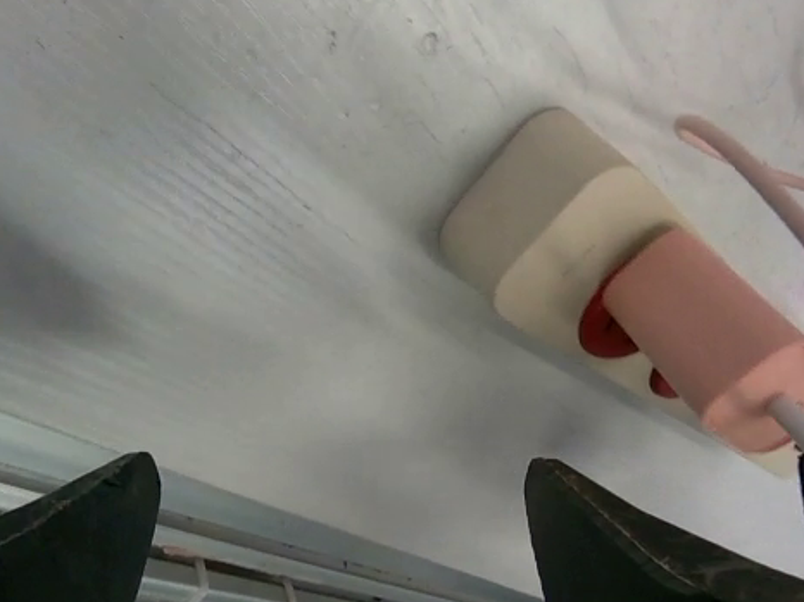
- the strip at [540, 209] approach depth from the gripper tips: 4.8 cm
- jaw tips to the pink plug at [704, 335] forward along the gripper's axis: 2.2 cm
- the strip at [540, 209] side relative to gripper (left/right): right
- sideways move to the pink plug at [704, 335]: right: 7.9 cm
